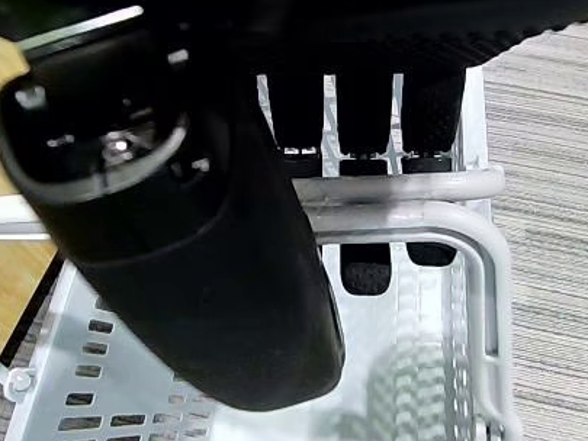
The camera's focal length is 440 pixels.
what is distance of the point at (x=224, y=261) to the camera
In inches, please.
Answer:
2.5
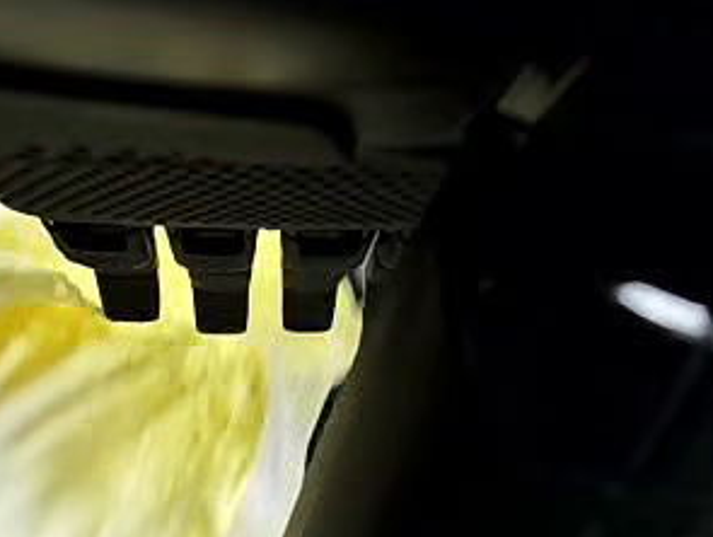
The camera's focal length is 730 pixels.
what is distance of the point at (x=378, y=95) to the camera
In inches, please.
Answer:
2.2
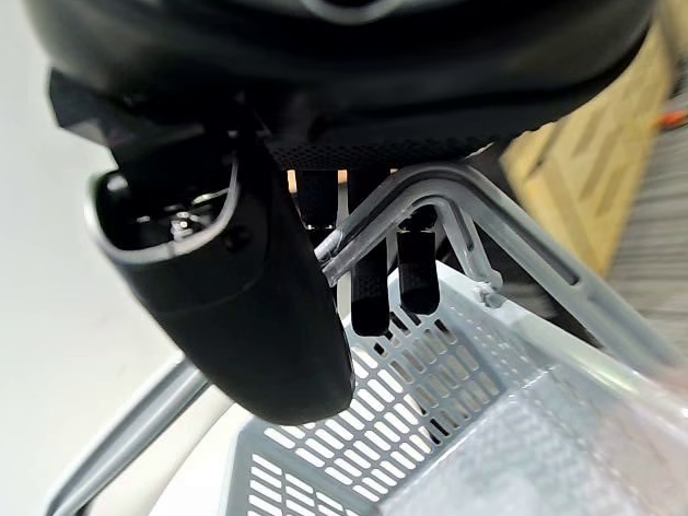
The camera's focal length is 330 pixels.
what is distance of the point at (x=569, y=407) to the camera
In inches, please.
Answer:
8.1
